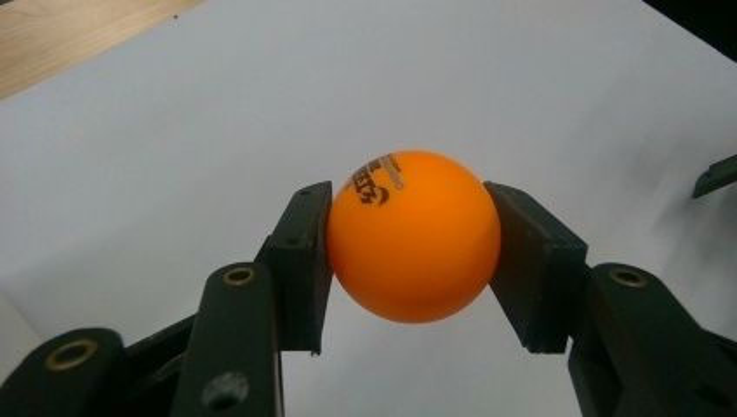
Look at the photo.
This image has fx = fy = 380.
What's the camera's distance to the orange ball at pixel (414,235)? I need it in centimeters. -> Around 8.0 cm.
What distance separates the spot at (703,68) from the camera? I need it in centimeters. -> Around 37.2 cm.
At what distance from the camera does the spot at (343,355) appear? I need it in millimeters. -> Around 213 mm.
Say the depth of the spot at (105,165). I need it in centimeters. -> Around 23.3 cm.
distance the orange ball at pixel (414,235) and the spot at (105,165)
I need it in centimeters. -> Around 23.4 cm.
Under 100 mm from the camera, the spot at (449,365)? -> Nope.
